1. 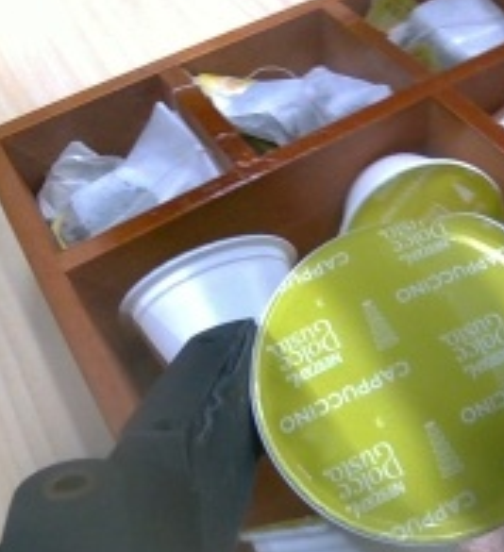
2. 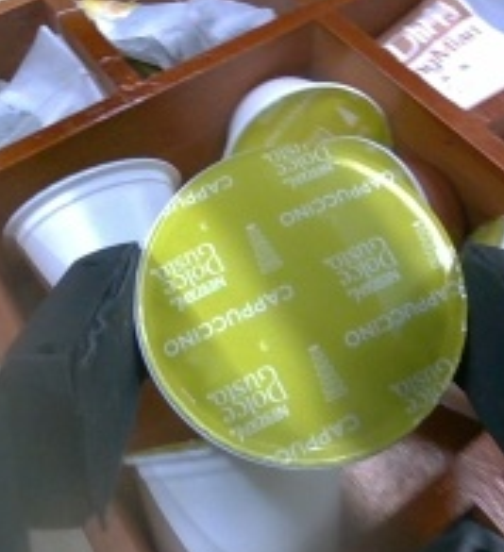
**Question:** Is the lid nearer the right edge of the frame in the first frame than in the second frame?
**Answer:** Yes

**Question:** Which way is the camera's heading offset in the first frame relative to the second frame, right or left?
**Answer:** Left

